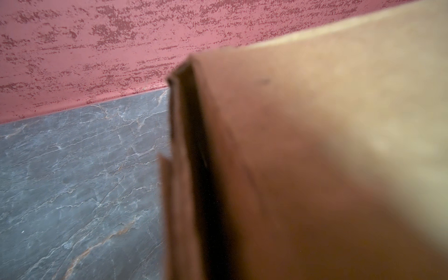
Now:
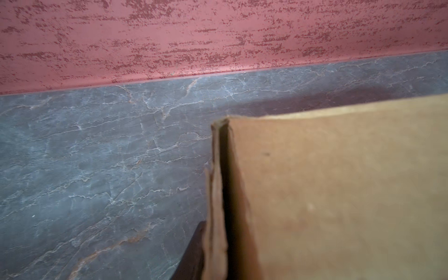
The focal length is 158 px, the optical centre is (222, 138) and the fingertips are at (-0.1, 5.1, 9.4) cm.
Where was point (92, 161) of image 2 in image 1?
[75, 174]
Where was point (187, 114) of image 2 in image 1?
[160, 121]
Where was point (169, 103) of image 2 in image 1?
[143, 113]
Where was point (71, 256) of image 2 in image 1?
[65, 257]
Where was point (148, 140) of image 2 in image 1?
[126, 148]
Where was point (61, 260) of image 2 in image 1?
[56, 262]
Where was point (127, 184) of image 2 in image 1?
[111, 188]
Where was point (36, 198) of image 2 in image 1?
[23, 216]
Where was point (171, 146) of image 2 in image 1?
[148, 150]
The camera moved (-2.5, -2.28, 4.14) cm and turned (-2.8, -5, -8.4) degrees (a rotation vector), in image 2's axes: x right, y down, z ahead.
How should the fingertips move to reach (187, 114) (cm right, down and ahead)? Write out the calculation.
Same point in image 1: (160, 121)
Lens distortion: small
Corrected for the turn = (160, 121) rotated by (2.8, 5, 8.4) degrees = (179, 106)
Disparity in x = 179 - 187 = -8 px, too small to triangulate
Depth ≈ 26.6 cm
Right of the camera ≈ -5.8 cm
Down from the camera ≈ -3.9 cm
Offset = (right, down, depth) - fingertips = (-5.8, -3.9, 26.6) - (-0.1, 5.1, 9.4) = (-5.7, -9.0, 17.2) cm
Between the fingers? no
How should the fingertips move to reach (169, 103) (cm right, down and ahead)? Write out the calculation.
Same point in image 1: (143, 113)
Lens distortion: small
Corrected for the turn = (143, 113) rotated by (2.8, 5, 8.4) degrees = (164, 96)
Disparity in y = 96 - 103 = -7 px, too small to triangulate
Depth ≈ 28.1 cm
Right of the camera ≈ -9.3 cm
Down from the camera ≈ -6.0 cm
Offset = (right, down, depth) - fingertips = (-9.3, -6.0, 28.1) - (-0.1, 5.1, 9.4) = (-9.2, -11.1, 18.7) cm
Between the fingers? no
